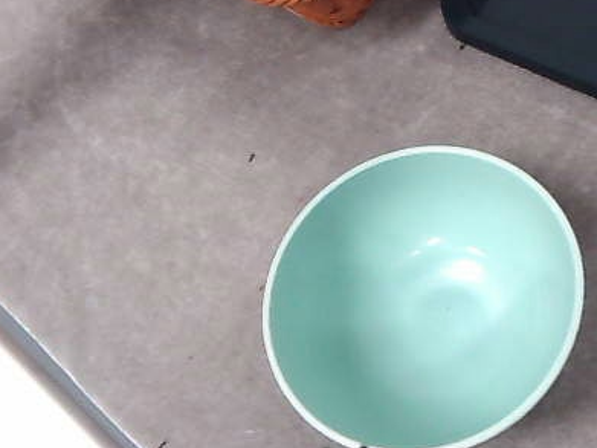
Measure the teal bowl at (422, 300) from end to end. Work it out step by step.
True size ≈ 11.7 cm
Endpoints: (332, 438), (513, 167)
Apparent size = sqrt((513 - 332)^2 + (438 - 167)^2) = 326 px
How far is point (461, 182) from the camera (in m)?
0.273
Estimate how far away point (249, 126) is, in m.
0.378
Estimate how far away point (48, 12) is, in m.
0.479
